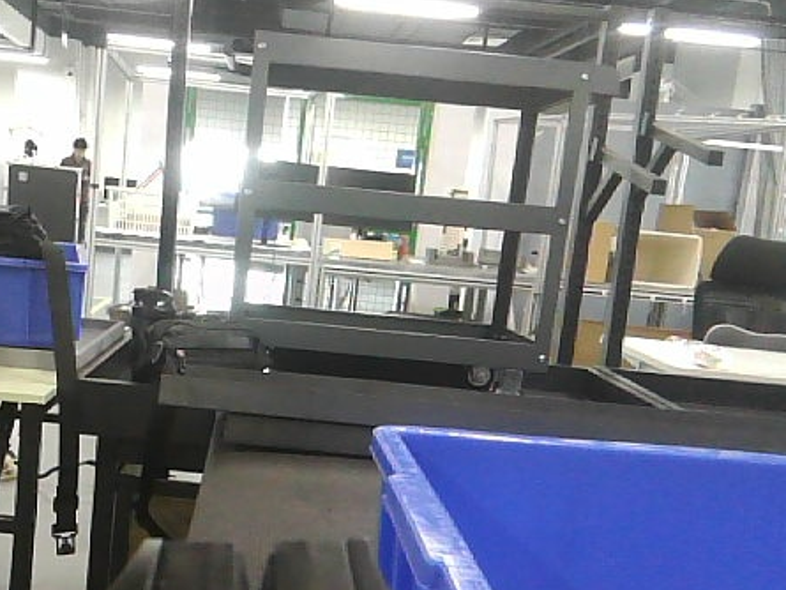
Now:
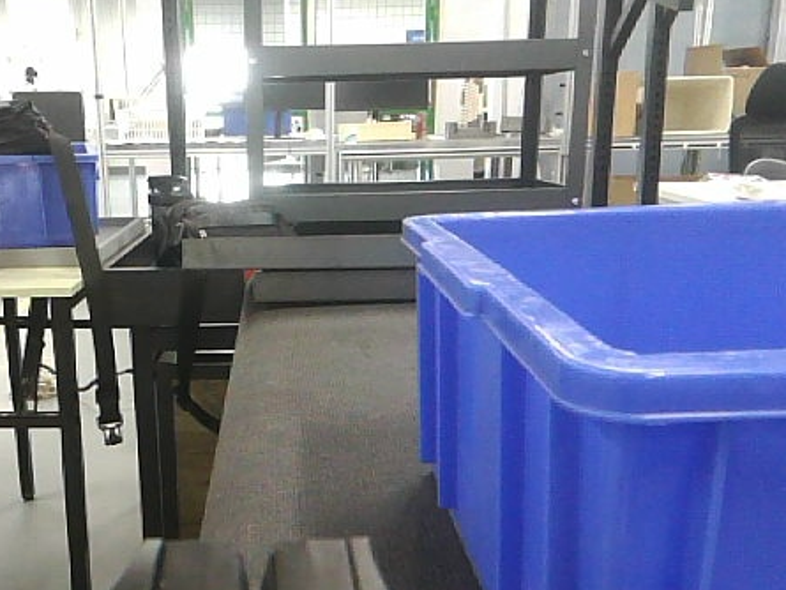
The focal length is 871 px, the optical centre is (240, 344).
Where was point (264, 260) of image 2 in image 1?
[237, 404]
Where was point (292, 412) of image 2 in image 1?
hidden
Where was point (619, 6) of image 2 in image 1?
[597, 177]
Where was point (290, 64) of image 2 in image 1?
[282, 198]
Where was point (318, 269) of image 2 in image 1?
[289, 417]
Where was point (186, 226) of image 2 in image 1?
[165, 346]
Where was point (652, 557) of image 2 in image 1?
out of view
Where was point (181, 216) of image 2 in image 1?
[161, 334]
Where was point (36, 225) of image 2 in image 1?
[18, 325]
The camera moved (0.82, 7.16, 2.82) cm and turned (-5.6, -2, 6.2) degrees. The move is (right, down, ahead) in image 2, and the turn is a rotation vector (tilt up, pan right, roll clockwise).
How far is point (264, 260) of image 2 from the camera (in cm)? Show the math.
In image 1: (237, 404)
Lens distortion: small
With the camera's turn undone = (237, 404) rotated by (5.6, 2, -6.2) degrees = (269, 317)
Shift in y = 317 - 260 = 57 px
Pixels from centre = 317 - 344 = -27 px
Depth = (focal length * move down - pixels from centre * move ahead) / shift = (871 * 7.16 - (-27) * 2.82) / 57 = (6236.36 - (-76.14)) / 57 = 6312.5 / 57 = 110.7 cm
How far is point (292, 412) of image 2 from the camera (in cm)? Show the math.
In image 1: hidden, so can't triangulate
Depth: about 75.9 cm
